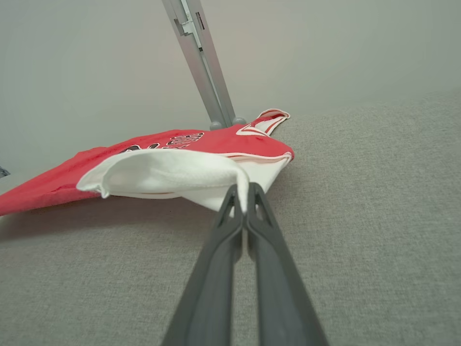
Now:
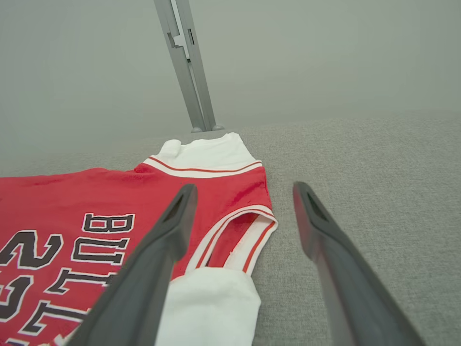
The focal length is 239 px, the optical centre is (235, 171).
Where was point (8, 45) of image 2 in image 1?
[20, 52]
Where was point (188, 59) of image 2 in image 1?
[200, 48]
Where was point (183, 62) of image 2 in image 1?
[194, 51]
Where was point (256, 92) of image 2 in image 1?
[278, 76]
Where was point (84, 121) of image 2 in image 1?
[103, 123]
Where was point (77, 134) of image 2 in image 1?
[97, 136]
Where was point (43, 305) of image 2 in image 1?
out of view
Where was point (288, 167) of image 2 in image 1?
[318, 179]
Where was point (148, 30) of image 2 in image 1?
[154, 19]
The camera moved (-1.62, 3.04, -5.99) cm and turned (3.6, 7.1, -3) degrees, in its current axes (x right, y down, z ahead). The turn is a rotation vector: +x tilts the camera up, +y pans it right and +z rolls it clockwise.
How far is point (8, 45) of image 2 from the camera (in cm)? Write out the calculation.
Match in image 1: (20, 52)
Lens distortion: too large to triangulate
Depth ≈ 63.7 cm
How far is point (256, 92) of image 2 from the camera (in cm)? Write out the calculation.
Match in image 1: (278, 76)
Lens distortion: small
Without the rotation = (278, 76) rotated by (-3.6, -7.1, 3) degrees = (252, 96)
Parallax in x = 252 - 256 = -4 px, too small to triangulate
Depth ≈ 66.7 cm
